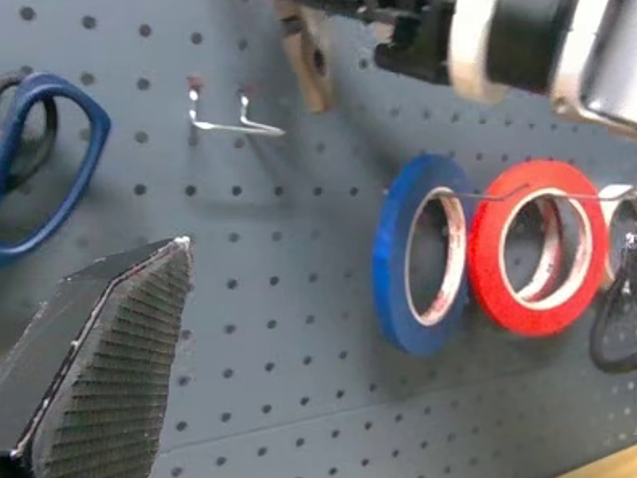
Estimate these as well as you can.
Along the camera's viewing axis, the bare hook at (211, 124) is 309 mm out.
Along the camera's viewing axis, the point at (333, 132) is 351 mm out.
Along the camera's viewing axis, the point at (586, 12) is 187 mm out.
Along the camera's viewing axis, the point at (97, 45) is 280 mm out.
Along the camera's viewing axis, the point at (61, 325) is 74 mm out.
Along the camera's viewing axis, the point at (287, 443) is 380 mm out.
